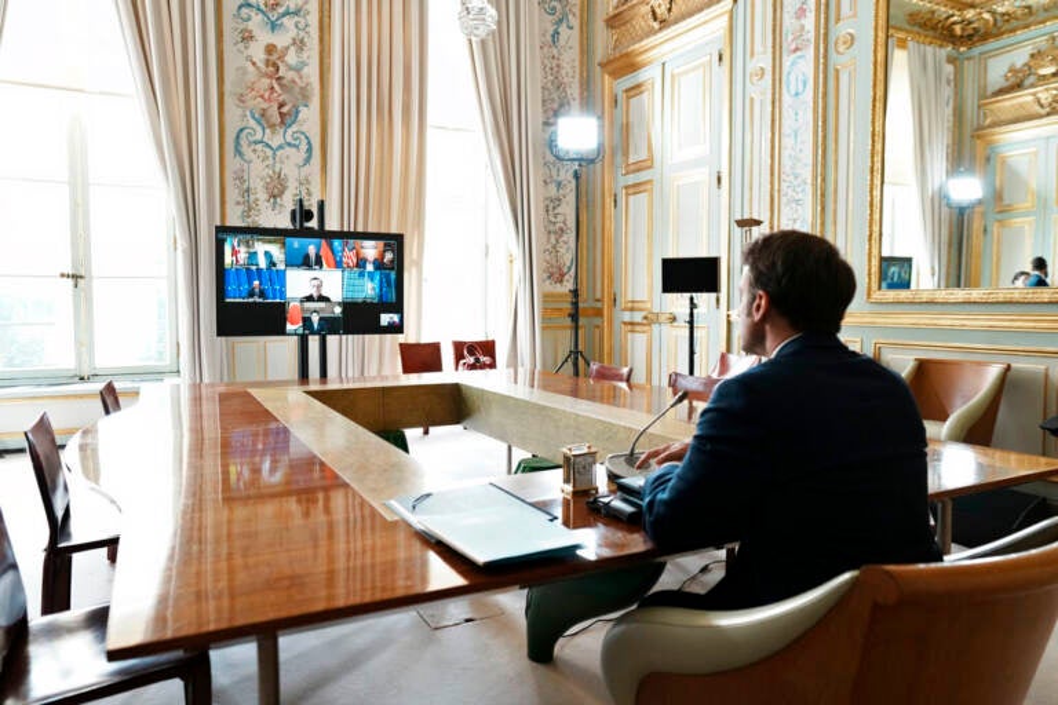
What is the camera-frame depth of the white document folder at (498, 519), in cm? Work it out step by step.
Opposite edges: (387, 503), (584, 546)
Physical size across the line of sight: about 34.1 cm
Size in the image = sqrt((584 - 387)^2 + (546 - 503)^2) = 202 px
Focal length: about 730 px
Depth = focal length * physical size / size in the image = 730 * 34.1 / 202 = 123.2 cm
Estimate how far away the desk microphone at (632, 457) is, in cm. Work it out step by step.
Opposite edges: (606, 471), (688, 396)
Physical size across the line of sight: about 25.0 cm
Size in the image = sqrt((688 - 606)^2 + (471 - 396)^2) = 111 px
Depth = focal length * physical size / size in the image = 730 * 25.0 / 111 = 164.4 cm
